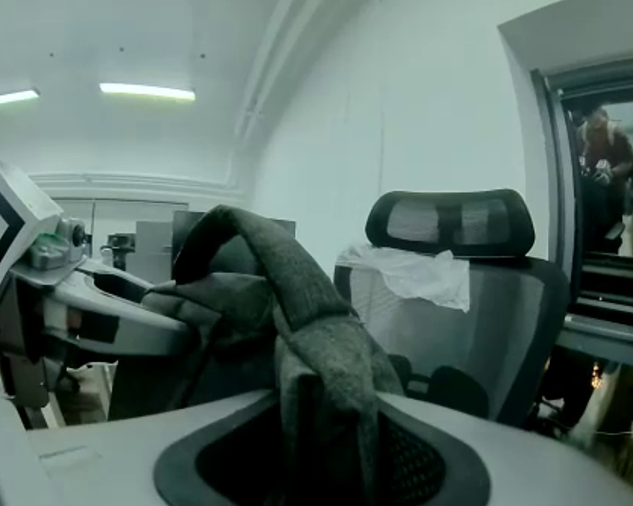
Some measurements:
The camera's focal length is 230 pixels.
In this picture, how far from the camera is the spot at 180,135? 3.44 meters
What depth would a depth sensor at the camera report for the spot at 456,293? 0.42 meters
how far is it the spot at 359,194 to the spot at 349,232 0.21 meters
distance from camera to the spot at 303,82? 2.28 meters
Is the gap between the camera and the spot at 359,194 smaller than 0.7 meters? Nope
